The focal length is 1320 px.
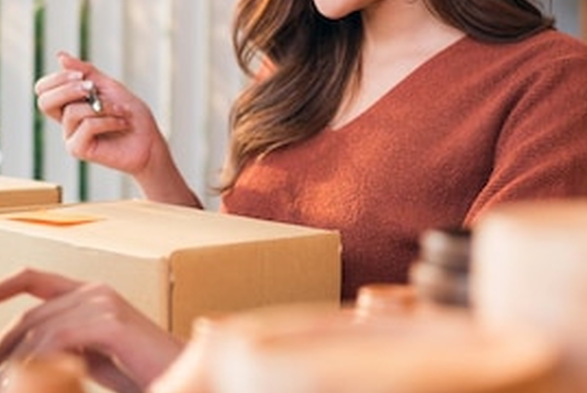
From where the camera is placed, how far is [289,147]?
1572 millimetres

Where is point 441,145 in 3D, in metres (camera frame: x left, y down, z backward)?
(-0.16, -0.05, -1.41)

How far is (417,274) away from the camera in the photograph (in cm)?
56

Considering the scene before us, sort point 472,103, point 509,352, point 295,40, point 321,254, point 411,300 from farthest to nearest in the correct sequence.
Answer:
point 295,40
point 472,103
point 321,254
point 411,300
point 509,352

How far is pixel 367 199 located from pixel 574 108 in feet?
0.79

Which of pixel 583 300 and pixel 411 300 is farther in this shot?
pixel 411 300

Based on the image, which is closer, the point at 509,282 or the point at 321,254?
the point at 509,282

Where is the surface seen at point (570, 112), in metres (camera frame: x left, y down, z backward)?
(-0.28, -0.08, -1.33)

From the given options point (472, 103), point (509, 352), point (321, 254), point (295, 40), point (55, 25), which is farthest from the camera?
point (55, 25)

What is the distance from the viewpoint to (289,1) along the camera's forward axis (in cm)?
166

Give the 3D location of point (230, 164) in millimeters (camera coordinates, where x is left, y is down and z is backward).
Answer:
(80, -40, -1671)

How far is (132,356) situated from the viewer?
0.81 metres

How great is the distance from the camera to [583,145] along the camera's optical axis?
132 centimetres

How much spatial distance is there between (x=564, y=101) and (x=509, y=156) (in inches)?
3.3

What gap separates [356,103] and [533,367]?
1.19m

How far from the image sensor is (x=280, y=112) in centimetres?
159

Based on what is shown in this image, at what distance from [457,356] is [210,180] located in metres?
2.52

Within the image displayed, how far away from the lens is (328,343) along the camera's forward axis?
40 cm

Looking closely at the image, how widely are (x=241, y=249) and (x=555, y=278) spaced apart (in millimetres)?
659

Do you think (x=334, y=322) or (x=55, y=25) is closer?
(x=334, y=322)

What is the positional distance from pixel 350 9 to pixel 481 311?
1.10 m

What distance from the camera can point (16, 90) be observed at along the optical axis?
8.31ft

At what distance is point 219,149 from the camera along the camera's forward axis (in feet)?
9.62
